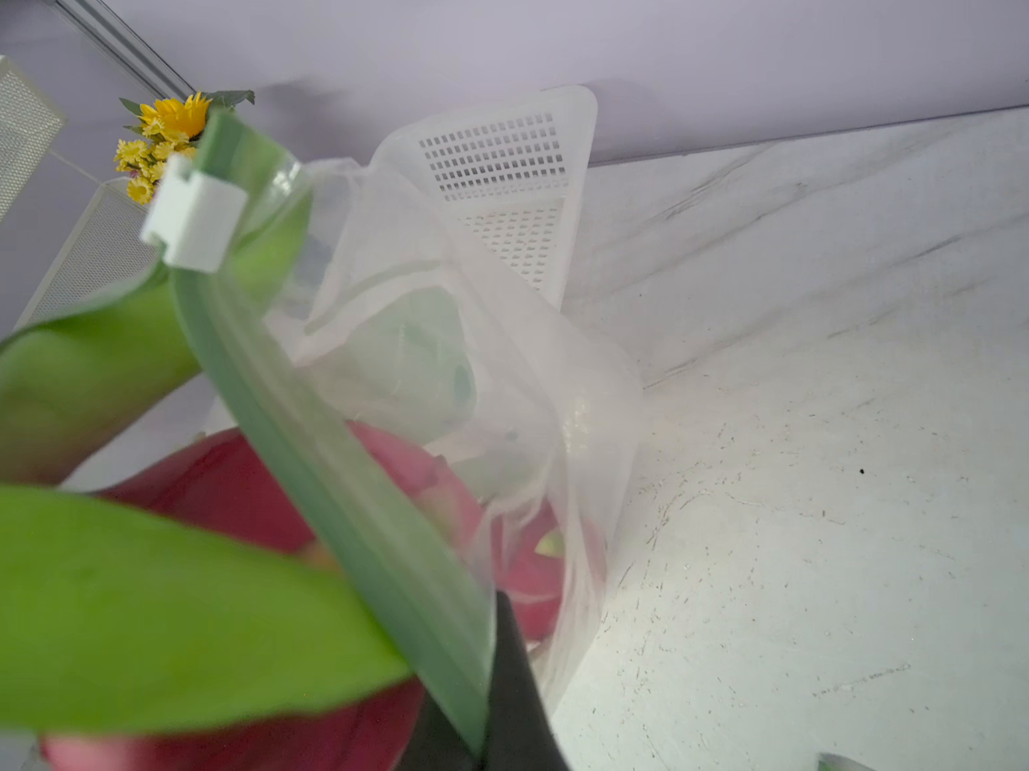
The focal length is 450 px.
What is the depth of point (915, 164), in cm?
35.8
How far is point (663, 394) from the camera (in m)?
0.381
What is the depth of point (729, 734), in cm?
28.5
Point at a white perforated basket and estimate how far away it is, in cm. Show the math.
Pixel: (499, 159)
Endpoints: (468, 227), (579, 86)
Span in pixels = √((579 - 468)² + (227 - 86)²) = 179 px
True span ≈ 19.2 cm
Depth = focal length · true span / span in pixels = 450 · 19.2 / 179 = 48.3 cm
